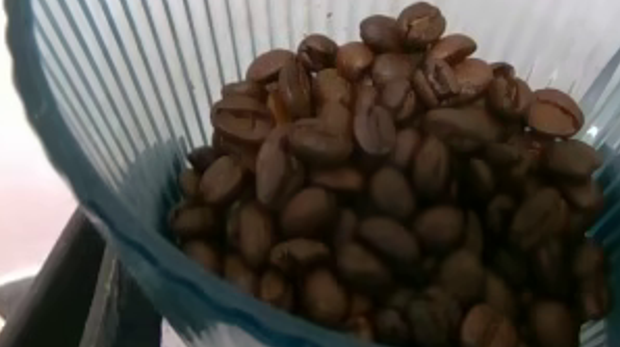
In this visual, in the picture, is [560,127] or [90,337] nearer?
[90,337]

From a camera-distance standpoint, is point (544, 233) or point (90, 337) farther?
point (544, 233)

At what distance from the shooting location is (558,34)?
13.4 cm

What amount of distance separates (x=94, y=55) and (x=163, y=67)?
0.075 feet

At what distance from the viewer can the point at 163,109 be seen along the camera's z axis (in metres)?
0.122

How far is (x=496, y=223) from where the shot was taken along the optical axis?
11.0cm

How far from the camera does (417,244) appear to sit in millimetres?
105

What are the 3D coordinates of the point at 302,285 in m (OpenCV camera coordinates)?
(-0.001, 0.017, 0.103)

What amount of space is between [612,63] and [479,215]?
4.3cm

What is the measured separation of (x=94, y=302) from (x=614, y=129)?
97 mm

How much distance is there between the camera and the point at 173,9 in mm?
120

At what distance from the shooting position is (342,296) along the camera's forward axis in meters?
0.102

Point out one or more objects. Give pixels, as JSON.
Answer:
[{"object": "cup", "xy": [462, 345]}]

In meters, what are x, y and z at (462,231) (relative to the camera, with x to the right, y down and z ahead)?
(0.025, 0.009, 0.107)

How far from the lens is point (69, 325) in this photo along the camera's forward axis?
0.088m

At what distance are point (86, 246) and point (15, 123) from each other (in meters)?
0.192

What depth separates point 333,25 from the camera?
0.150 meters
